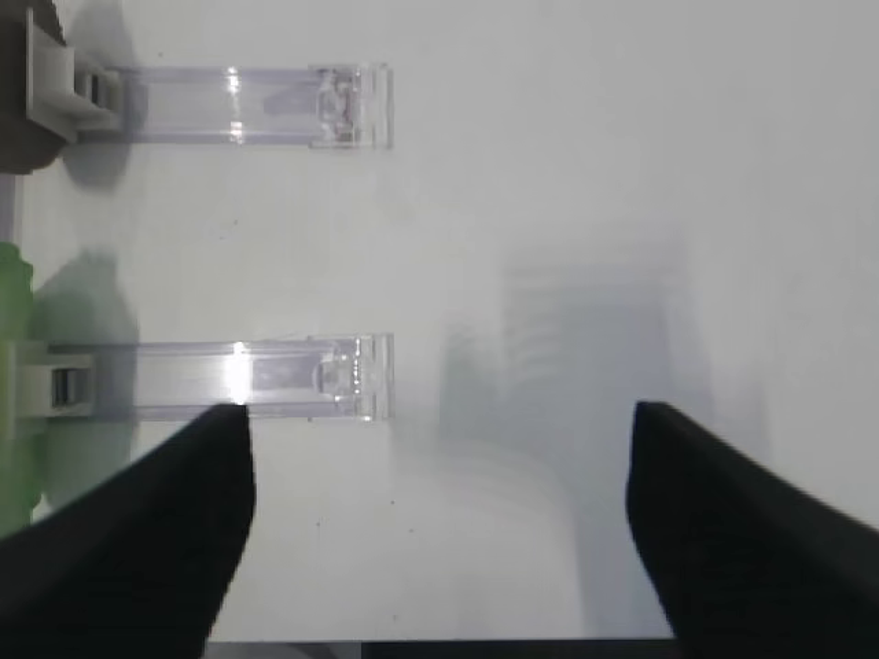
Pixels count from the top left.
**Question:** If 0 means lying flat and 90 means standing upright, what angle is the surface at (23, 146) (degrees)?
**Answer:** 88

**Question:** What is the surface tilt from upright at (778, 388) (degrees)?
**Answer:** 90

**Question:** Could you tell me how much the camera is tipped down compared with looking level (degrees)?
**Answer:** 88

